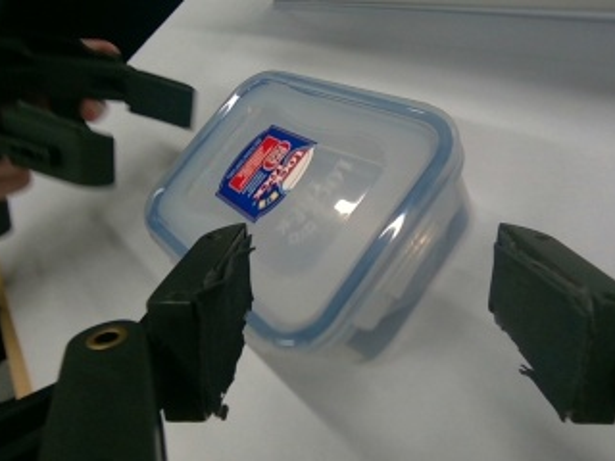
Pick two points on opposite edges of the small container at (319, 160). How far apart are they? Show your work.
Physical span ≈ 12.3 cm
Edge pixels: (204, 127), (425, 285)
Apparent span = √((425 - 204)² + (285 - 127)²) = 272 px
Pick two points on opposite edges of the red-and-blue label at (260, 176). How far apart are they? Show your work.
Physical span ≈ 3.6 cm
Edge pixels: (235, 209), (293, 135)
Apparent span = √((293 - 235)² + (209 - 135)²) = 94 px
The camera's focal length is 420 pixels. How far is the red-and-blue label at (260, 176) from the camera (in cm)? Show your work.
Distance = focal length · physical span / apparent span = 420 · 3.6 / 94 = 16.1 cm
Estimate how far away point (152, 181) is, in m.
0.30
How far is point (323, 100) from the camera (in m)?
0.16
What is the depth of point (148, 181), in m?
0.30
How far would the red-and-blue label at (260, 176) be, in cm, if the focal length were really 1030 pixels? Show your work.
Distance = focal length · physical span / apparent span = 1030 · 3.6 / 94 = 39.4 cm
